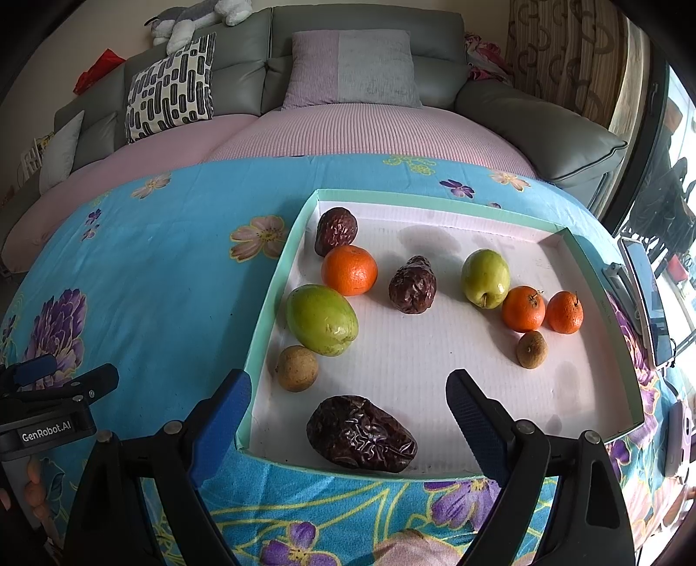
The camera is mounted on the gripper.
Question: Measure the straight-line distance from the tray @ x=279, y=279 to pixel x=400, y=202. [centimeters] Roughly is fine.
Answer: 14

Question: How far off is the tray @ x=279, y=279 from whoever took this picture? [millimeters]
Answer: 178

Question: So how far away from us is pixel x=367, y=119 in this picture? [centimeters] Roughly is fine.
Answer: 48

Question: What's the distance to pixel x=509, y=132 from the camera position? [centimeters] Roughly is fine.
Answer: 49

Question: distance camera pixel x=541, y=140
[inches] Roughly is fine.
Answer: 16

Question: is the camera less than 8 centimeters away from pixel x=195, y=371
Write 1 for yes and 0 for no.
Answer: 0

